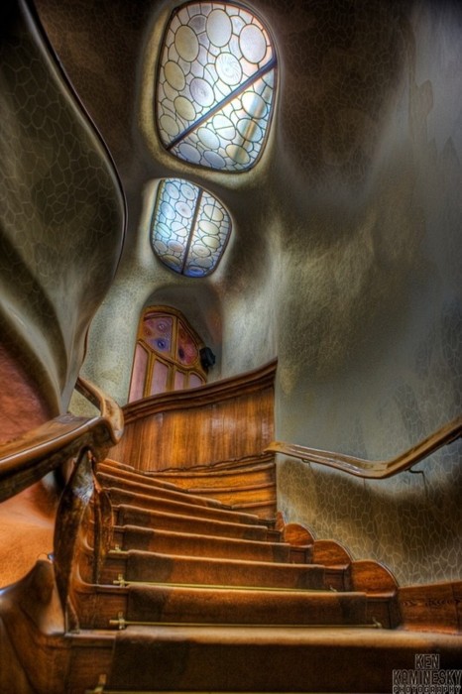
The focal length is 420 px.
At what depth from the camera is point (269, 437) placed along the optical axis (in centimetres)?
469

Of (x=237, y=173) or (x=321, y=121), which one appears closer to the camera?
(x=321, y=121)

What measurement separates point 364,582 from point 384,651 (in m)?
0.97

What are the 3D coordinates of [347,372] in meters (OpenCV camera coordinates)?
(0.85, 0.19, 3.05)

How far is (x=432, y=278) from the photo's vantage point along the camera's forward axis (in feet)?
7.32

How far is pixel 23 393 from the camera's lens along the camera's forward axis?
7.63 ft

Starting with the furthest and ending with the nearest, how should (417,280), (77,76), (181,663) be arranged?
(77,76) → (417,280) → (181,663)

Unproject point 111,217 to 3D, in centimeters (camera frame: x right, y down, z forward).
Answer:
(-88, -96, 308)

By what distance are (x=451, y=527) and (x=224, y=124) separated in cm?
579

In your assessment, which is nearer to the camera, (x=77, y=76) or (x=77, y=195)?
(x=77, y=195)

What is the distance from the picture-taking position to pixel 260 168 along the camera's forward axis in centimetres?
579

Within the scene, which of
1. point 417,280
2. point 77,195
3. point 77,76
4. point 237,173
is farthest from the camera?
point 237,173

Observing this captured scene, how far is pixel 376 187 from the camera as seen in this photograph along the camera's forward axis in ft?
10.0

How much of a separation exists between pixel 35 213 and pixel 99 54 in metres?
3.46

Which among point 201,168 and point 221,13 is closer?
point 221,13

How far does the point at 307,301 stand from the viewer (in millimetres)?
4078

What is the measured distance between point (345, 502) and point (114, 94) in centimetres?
529

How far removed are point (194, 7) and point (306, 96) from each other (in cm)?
207

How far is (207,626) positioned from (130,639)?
45cm

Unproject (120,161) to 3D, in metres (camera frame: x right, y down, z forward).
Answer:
(-1.54, -2.59, 5.79)

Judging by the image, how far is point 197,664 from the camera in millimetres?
1272

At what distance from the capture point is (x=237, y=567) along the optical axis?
6.61 feet

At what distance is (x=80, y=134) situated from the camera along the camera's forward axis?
8.99 ft
